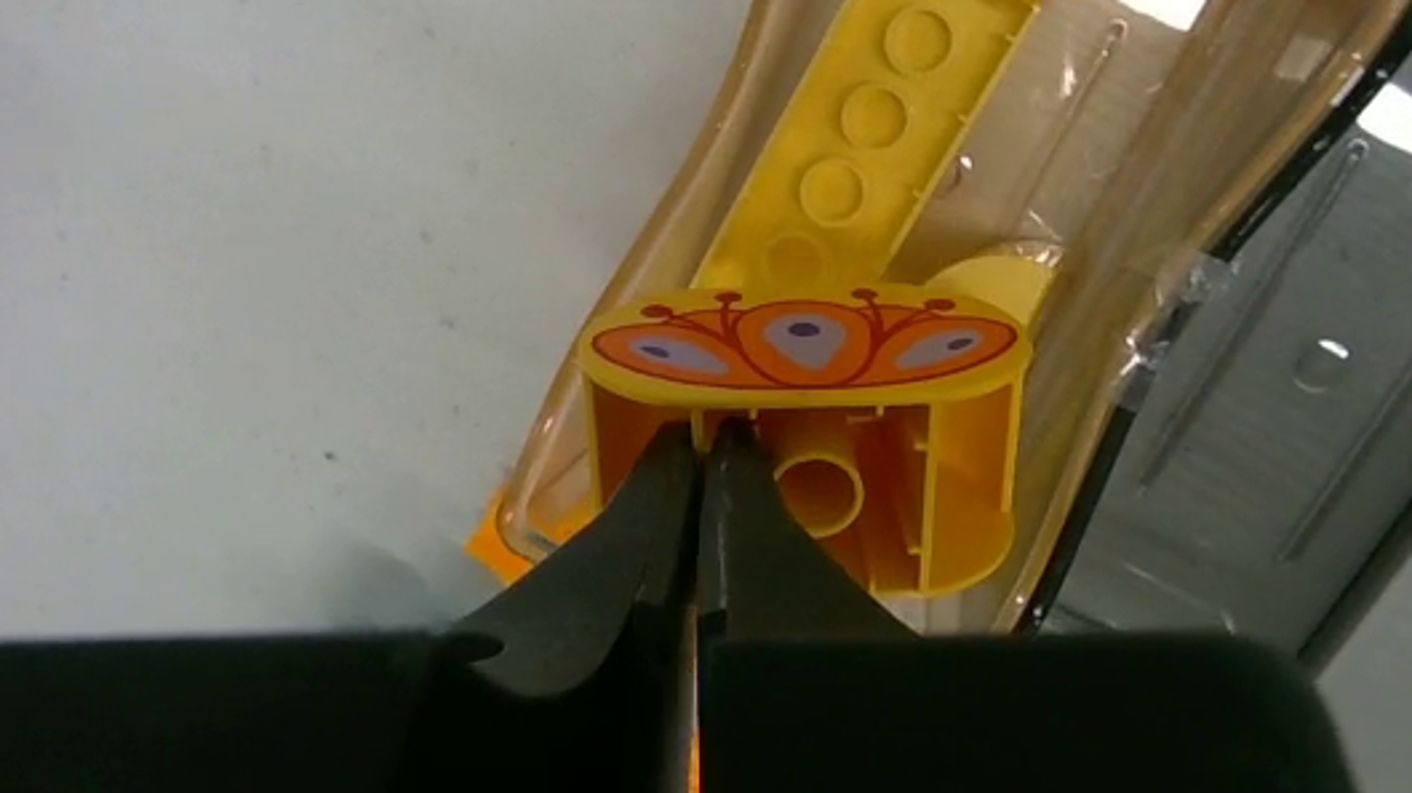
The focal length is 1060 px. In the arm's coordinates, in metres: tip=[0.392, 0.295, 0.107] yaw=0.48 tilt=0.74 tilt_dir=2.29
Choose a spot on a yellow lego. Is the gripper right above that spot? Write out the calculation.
Yellow lego: at (916, 473)
Where the gripper would land: (800, 338)
Offset right in the picture ≈ 0.030 m
Offset up in the picture ≈ 0.001 m
Picture right, in the arm's axes = (cos(yaw), sin(yaw)) = (cos(0.48), sin(0.48)) = (0.887, 0.462)
Picture up, in the arm's axes = (-sin(yaw), cos(yaw)) = (-0.462, 0.887)
Move = offset right · picture right + offset up · picture up = 0.030 · (0.887, 0.462) + 0.001 · (-0.462, 0.887) = (0.026, 0.015) m
New position = tip + move = (0.392, 0.295) + (0.026, 0.015) = (0.418, 0.310) m
Distance to move = √(0.026² + 0.015²) = 0.030 m
Lined up (within 0.02 m)? 0.030 ≥ 0.02, so no
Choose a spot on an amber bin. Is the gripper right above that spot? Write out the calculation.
Amber bin: at (1141, 116)
Where the gripper would land: (800, 338)
Offset right in the picture ≈ 0.066 m
Offset up in the picture ≈ 0.045 m
Picture right, in the arm's axes = (cos(yaw), sin(yaw)) = (cos(0.48), sin(0.48)) = (0.887, 0.462)
Picture up, in the arm's axes = (-sin(yaw), cos(yaw)) = (-0.462, 0.887)
Move = offset right · picture right + offset up · picture up = 0.066 · (0.887, 0.462) + 0.045 · (-0.462, 0.887) = (0.038, 0.070) m
New position = tip + move = (0.392, 0.295) + (0.038, 0.070) = (0.430, 0.365) m
Distance to move = √(0.038² + 0.070²) = 0.080 m
Lined up (within 0.02 m)? 0.080 ≥ 0.02, so no
